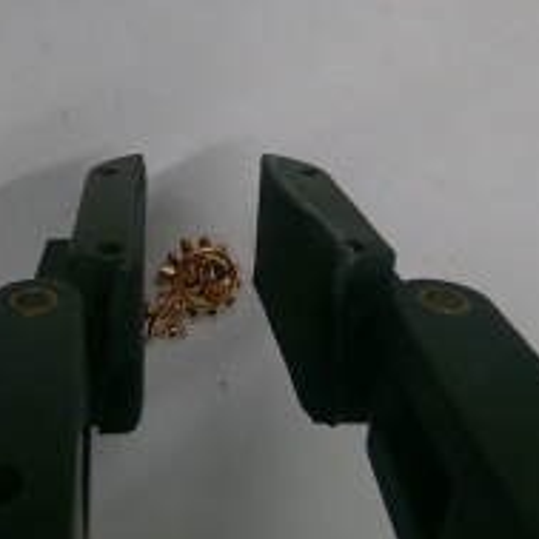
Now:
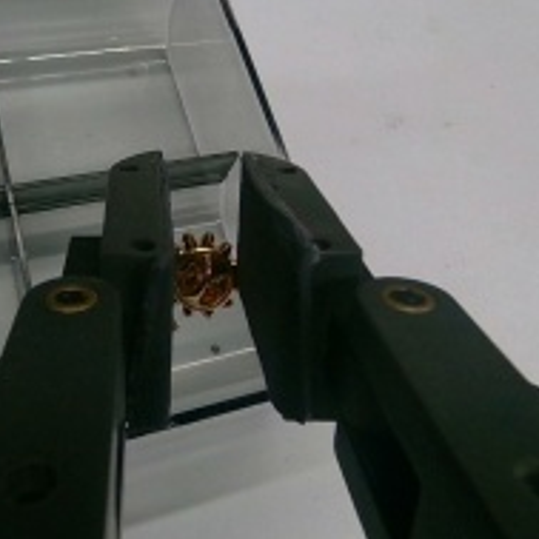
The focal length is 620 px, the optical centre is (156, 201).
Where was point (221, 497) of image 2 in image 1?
out of view
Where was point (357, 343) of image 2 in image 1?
on the gripper
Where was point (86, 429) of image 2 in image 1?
on the gripper
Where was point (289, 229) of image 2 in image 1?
on the gripper
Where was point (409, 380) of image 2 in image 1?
on the gripper
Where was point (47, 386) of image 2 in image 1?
on the gripper
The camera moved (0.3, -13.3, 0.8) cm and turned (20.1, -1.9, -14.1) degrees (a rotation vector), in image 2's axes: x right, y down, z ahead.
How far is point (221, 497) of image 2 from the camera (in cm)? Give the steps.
Match in image 1: out of view, so can't triangulate
Estimated depth ≈ 15.1 cm
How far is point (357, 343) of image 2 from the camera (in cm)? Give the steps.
Match in image 1: it moves with the camera, so can't triangulate
Estimated depth ≈ 7.4 cm
